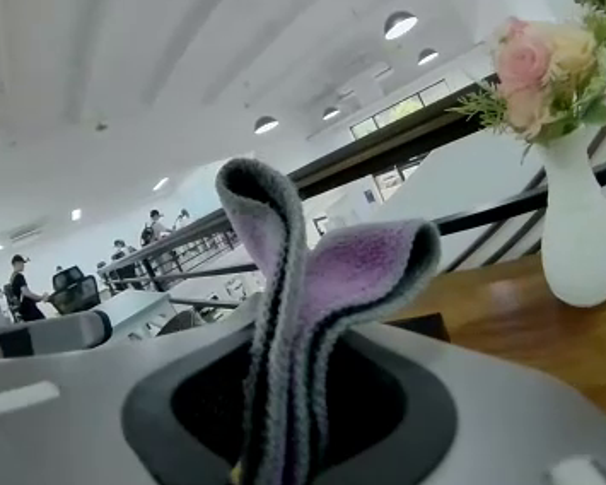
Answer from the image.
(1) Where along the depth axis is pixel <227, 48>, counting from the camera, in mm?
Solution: 3624 mm
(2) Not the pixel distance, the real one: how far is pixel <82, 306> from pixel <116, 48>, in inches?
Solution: 139.3 in
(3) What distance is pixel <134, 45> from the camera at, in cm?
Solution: 265.9 cm
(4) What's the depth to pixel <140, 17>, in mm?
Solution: 2259 mm
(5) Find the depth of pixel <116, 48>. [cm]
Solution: 254.8 cm
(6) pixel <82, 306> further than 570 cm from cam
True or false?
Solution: false
